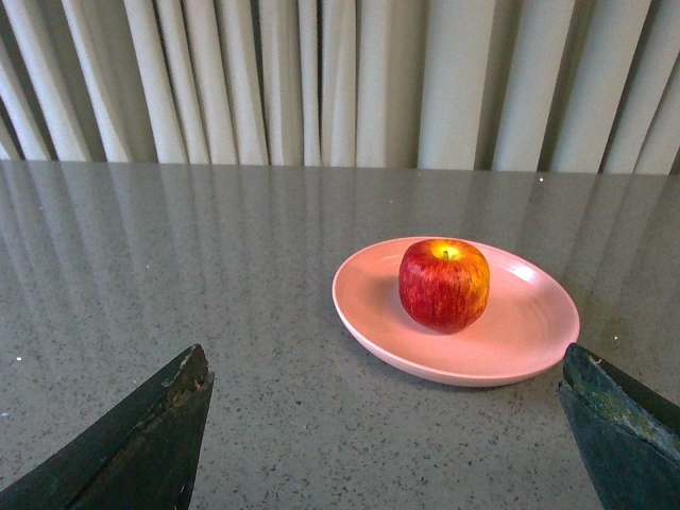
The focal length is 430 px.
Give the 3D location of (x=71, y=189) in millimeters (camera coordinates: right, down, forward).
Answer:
(-397, -106, 623)

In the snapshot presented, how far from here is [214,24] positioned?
617 millimetres

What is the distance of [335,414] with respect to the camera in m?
0.271

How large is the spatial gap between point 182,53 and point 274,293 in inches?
18.00

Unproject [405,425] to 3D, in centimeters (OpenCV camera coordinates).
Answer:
(4.1, 10.3, 26.4)

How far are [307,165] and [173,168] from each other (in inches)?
8.91

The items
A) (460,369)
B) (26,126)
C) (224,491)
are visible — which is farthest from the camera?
(26,126)

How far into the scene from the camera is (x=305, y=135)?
2.312 ft

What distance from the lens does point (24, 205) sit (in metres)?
0.566

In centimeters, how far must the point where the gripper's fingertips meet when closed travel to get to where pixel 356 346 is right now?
23.1

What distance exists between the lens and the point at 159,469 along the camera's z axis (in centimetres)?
7.6

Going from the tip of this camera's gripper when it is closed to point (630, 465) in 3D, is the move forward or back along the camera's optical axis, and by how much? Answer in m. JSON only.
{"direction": "back", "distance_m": 0.024}

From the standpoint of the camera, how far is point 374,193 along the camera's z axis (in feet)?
2.047

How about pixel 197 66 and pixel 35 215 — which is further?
pixel 197 66

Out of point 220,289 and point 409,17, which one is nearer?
point 220,289

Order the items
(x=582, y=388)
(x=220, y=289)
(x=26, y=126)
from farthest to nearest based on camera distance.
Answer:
(x=26, y=126) > (x=220, y=289) > (x=582, y=388)

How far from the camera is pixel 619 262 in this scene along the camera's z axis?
1.498ft

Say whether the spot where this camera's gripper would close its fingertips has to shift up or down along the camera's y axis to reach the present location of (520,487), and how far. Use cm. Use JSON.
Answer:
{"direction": "down", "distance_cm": 10.2}

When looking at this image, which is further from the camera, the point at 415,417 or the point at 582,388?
the point at 415,417

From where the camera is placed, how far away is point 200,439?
0.305 ft

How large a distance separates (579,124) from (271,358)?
64.8 cm

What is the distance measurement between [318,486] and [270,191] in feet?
1.521

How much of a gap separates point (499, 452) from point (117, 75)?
74.8cm

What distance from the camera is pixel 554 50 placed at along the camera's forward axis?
0.624m

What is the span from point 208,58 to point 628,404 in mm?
696

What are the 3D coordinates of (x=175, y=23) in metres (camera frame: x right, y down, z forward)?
(-0.239, -0.346, 0.613)

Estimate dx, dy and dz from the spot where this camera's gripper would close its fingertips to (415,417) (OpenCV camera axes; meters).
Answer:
(0.040, 0.078, 0.168)
